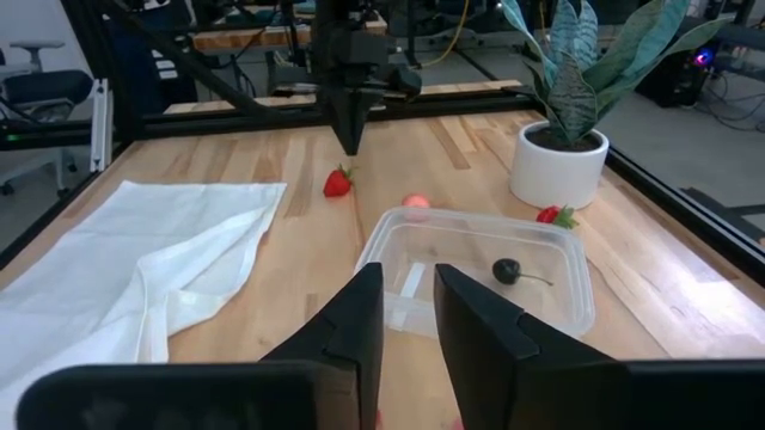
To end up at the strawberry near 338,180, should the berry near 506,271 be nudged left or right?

left

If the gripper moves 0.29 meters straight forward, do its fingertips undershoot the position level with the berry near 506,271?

No

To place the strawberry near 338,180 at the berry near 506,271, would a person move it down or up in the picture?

down

